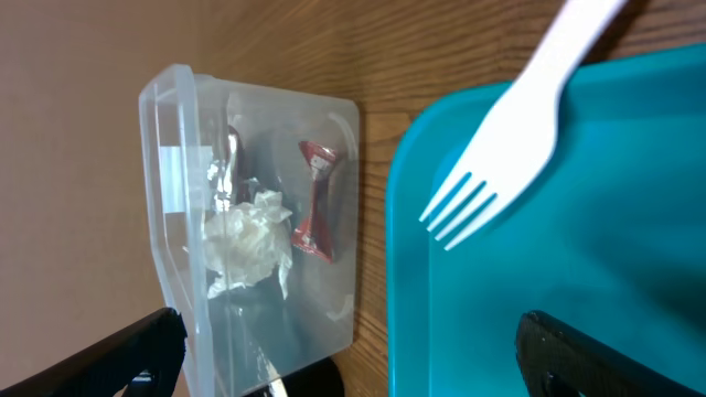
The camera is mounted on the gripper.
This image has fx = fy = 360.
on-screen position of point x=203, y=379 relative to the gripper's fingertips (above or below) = below
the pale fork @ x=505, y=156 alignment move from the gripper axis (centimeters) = 5 right / 4 up
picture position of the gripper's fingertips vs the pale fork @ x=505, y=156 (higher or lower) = lower
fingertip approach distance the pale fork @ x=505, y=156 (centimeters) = 4
